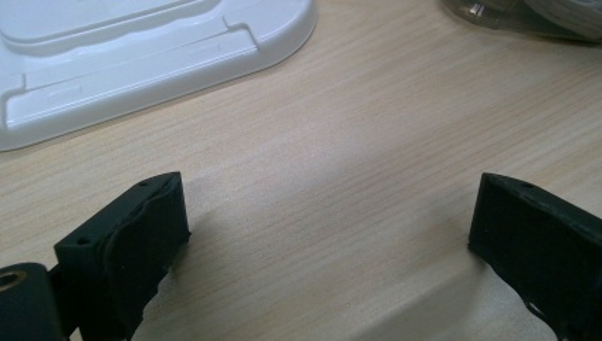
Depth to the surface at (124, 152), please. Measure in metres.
around 0.114 m
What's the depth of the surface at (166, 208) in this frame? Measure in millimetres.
around 78 mm
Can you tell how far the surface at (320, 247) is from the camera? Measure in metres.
around 0.098 m
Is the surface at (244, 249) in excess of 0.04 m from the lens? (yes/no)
yes
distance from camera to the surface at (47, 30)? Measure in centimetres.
around 12.6 cm
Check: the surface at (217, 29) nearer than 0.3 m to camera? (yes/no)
yes
